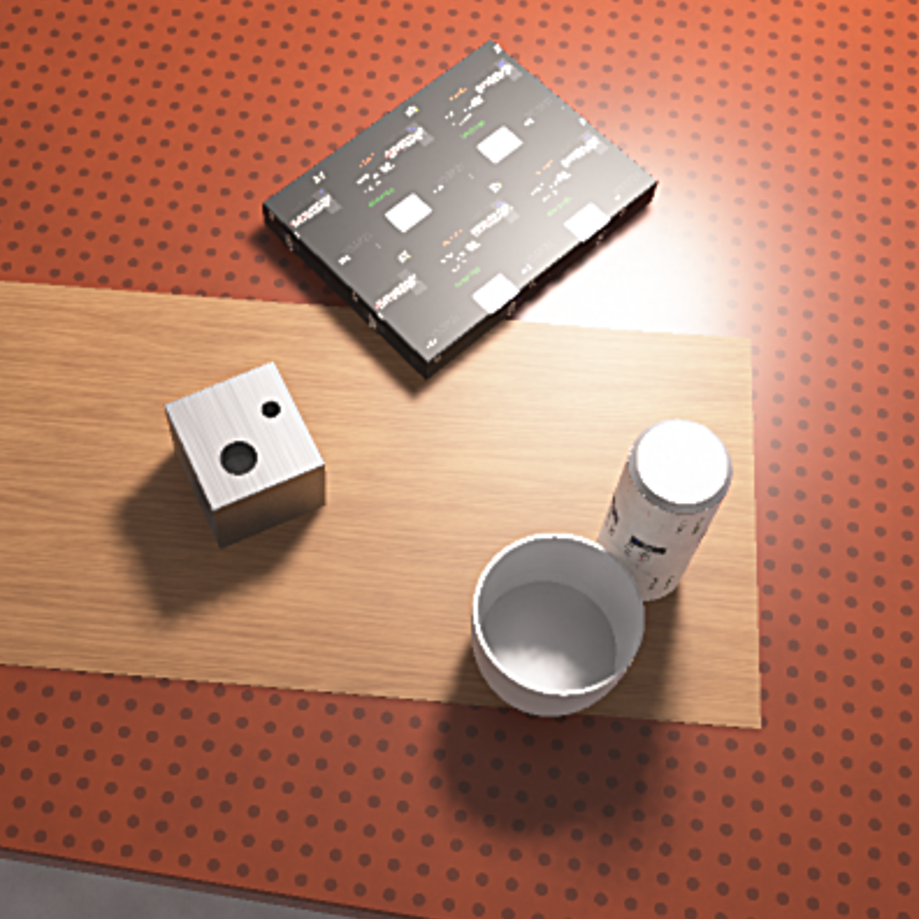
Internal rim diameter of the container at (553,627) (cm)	8.8
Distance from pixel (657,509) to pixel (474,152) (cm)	32.5
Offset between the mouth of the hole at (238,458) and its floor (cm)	1.8
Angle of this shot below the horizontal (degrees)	64
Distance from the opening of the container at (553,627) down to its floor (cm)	5.5
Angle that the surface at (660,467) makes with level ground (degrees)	0
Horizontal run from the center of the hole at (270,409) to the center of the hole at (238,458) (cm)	3.5
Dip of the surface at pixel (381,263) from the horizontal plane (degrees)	0
